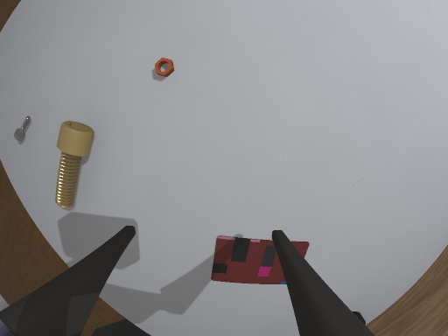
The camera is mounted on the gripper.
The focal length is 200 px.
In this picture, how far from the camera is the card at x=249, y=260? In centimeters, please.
About 16.7 cm.
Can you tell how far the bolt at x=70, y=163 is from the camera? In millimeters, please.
About 130 mm.
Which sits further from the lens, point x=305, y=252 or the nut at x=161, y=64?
Point x=305, y=252.
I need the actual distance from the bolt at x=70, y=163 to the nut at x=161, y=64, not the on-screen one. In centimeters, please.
About 10.9 cm.
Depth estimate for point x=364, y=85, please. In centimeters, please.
About 13.4 cm.
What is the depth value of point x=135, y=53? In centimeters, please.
About 13.2 cm.
